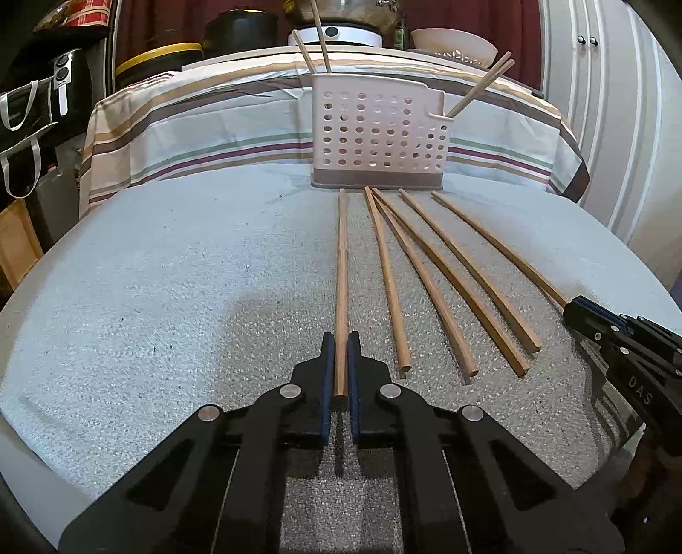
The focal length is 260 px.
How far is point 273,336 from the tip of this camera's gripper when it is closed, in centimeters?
3.8

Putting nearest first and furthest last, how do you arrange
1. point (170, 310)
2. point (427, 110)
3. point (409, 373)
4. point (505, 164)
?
point (409, 373) → point (170, 310) → point (427, 110) → point (505, 164)

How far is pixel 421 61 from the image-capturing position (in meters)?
0.42

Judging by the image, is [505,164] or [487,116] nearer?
[487,116]

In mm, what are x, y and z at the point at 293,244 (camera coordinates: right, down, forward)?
(-40, -25, 211)

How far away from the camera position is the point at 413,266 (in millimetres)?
192

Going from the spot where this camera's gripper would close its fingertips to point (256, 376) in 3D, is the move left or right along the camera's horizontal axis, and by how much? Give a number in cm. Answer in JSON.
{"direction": "left", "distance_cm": 4.2}

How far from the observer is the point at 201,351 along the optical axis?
0.414ft

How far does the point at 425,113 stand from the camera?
273mm

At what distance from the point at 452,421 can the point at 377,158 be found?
30.9 centimetres

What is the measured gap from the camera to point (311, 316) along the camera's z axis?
15.2cm

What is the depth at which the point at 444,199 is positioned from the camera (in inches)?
11.93

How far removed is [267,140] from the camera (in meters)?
0.47

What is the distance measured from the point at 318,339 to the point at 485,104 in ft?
1.91

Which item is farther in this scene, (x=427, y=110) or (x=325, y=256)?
(x=427, y=110)

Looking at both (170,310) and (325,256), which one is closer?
(170,310)

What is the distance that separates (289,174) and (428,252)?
0.25 meters

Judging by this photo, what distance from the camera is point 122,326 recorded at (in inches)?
5.15

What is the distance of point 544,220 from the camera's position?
0.977 ft

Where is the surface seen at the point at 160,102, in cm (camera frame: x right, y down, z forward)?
(-39.7, -38.0, 37.7)

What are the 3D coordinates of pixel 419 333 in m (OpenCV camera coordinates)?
(0.045, 0.033, 0.144)

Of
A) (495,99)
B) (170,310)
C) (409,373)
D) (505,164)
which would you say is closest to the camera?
(409,373)

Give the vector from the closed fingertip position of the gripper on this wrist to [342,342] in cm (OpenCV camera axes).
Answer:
(0.1, 0.0, 0.4)

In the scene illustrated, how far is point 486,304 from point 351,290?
95 millimetres

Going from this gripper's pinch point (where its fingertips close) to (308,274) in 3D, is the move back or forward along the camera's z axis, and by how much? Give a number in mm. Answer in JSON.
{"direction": "forward", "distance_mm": 51}

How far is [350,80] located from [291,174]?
0.17 metres
